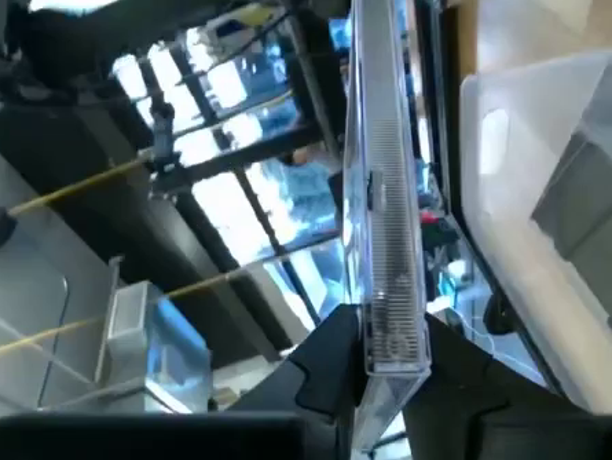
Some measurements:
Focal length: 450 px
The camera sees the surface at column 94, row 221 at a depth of 125.7 inches.
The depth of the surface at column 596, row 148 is 10.9 inches.
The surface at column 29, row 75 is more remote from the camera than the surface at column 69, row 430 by 14.7 inches.
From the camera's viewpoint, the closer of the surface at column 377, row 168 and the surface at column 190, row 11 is the surface at column 377, row 168.
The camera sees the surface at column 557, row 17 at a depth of 10.7 inches.
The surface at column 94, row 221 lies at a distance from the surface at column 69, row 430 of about 136.9 inches.
